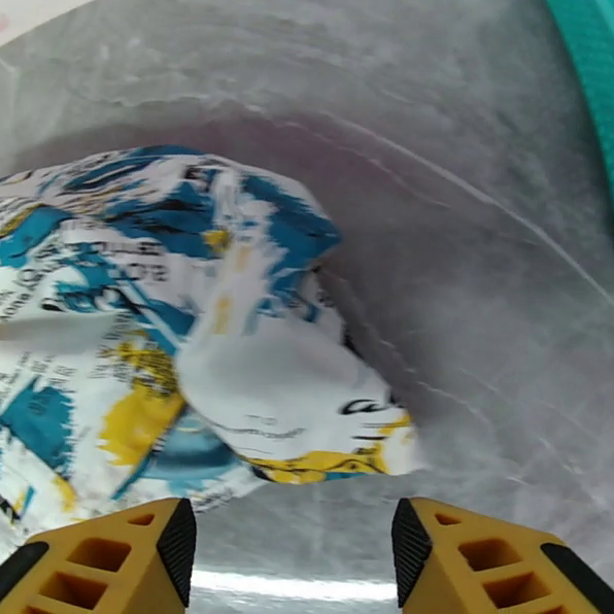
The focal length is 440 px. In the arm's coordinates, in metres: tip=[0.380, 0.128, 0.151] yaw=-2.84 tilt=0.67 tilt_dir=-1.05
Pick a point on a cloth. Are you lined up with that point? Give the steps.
Cloth: at (67, 304)
Spot straight below the gripper: (343, 439)
Gap right in the picture ≈ -0.098 m
Gap up in the picture ≈ 0.061 m
Picture right, in the arm's axes = (cos(yaw), sin(yaw)) = (cos(-2.84), sin(-2.84)) = (-0.955, -0.297)
Picture up, in the arm's axes = (-sin(yaw), cos(yaw)) = (0.297, -0.955)
Move = gap right × picture right + gap up × picture up = -0.098 × (-0.955, -0.297) + 0.061 × (0.297, -0.955) = (0.112, -0.029) m
Goal = tip + move = (0.380, 0.128) + (0.112, -0.029) = (0.492, 0.099) m
Distance to move = √(0.112² + (-0.029)²) = 0.116 m
Lined up (within 0.02 m)? 0.116 ≥ 0.02, so no
